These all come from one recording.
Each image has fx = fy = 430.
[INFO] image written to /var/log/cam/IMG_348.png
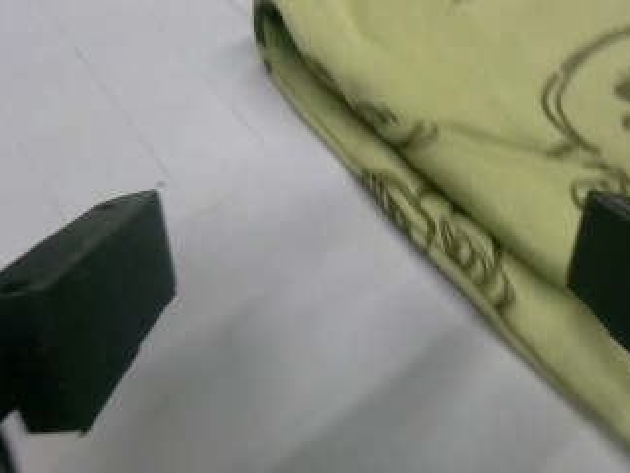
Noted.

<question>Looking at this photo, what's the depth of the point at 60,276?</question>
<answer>Around 2.4 in.</answer>
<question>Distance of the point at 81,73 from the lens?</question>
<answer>Around 6.0 in.</answer>
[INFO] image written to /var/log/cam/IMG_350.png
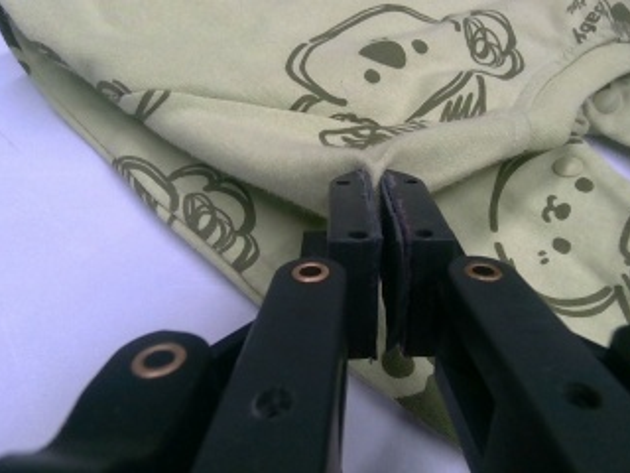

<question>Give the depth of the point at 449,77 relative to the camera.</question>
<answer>Around 5.5 in.</answer>
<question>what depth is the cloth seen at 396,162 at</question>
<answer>Around 4.3 in.</answer>
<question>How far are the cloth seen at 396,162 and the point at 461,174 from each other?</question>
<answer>Around 0.8 in.</answer>
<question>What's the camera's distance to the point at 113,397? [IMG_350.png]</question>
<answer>Around 2.2 in.</answer>
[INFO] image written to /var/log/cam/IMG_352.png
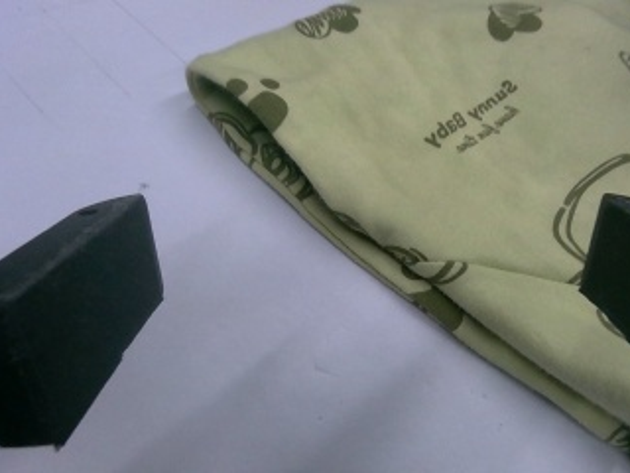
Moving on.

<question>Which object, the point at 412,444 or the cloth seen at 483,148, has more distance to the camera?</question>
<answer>The cloth seen at 483,148.</answer>
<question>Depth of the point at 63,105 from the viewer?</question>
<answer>Around 6.9 in.</answer>
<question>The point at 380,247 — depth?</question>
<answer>Around 5.9 in.</answer>
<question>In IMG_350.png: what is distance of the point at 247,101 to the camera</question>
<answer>Around 5.0 in.</answer>
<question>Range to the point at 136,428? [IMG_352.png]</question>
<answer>Around 4.5 in.</answer>
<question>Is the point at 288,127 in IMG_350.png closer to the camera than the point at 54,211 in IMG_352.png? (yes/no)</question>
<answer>Yes.</answer>
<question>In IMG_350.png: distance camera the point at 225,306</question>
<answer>Around 4.6 in.</answer>
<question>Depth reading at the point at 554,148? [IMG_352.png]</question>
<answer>Around 6.6 in.</answer>
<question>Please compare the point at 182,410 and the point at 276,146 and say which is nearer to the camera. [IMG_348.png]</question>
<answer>The point at 182,410.</answer>
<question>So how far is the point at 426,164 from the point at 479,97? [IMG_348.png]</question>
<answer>Around 1.1 in.</answer>
